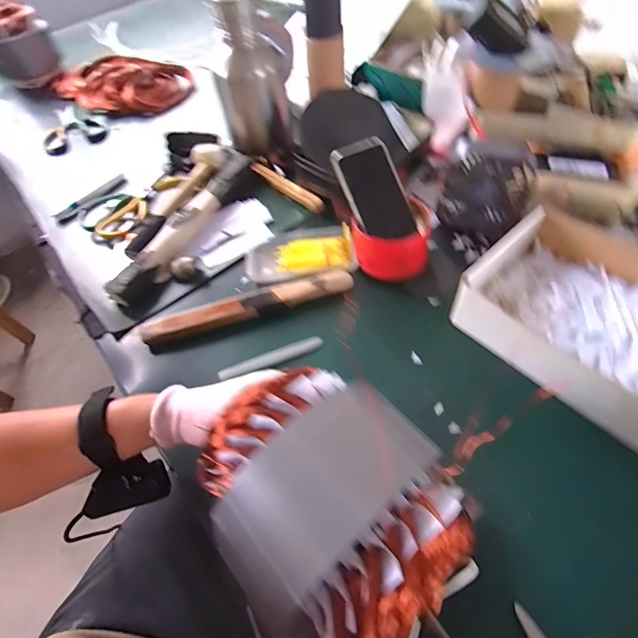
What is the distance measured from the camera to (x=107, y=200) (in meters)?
0.68

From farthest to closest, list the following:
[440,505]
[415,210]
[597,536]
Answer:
[415,210] > [597,536] > [440,505]

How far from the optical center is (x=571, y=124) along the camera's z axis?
2.214 feet

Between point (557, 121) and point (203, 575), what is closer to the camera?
point (203, 575)

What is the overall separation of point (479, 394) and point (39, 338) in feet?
5.46

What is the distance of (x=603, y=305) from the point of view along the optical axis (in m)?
0.45

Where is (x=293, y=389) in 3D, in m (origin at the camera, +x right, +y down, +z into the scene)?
(-0.017, 0.047, 0.266)

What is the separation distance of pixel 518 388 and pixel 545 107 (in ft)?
1.82

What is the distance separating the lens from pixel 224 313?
0.51 metres

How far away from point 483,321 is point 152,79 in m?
0.92

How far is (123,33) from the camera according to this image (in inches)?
45.45

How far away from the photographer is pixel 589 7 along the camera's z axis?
1050 mm

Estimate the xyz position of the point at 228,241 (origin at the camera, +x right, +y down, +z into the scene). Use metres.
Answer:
(-0.139, -0.120, 0.611)

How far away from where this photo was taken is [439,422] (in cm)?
47.6

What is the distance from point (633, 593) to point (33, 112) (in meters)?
1.33

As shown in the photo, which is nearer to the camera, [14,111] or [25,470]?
[25,470]

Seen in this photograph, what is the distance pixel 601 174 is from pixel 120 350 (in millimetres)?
722

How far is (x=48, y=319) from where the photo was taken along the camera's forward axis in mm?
1553

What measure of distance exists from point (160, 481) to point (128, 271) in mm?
297

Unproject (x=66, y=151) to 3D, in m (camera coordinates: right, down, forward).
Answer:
(-0.523, -0.347, 0.820)

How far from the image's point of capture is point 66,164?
81.5 cm

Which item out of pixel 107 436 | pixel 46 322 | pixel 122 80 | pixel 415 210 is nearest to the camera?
pixel 107 436

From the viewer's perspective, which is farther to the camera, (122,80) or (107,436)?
(122,80)
